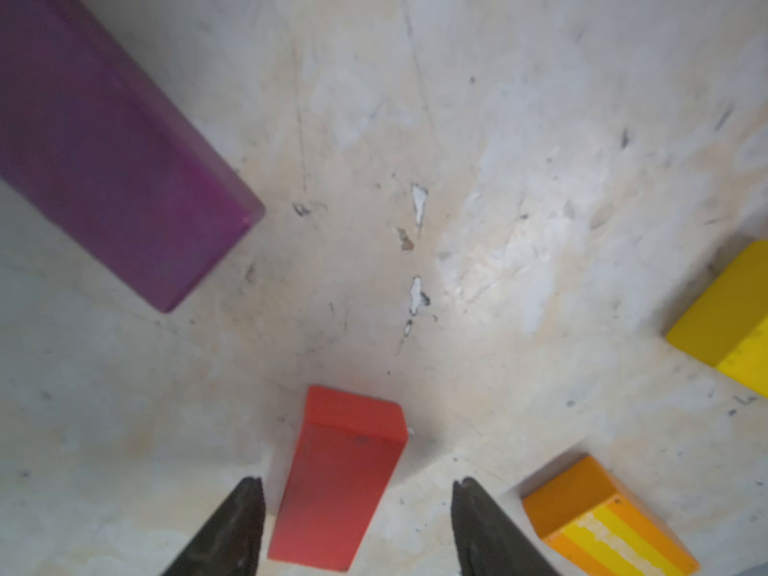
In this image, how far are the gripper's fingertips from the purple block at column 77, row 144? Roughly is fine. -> Around 10 centimeters to the purple block at column 77, row 144.
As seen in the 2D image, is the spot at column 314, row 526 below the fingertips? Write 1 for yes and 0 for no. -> 1.
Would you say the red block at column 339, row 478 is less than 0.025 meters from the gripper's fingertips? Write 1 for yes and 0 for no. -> 1
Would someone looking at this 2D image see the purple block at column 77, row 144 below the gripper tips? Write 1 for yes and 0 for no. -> 0.
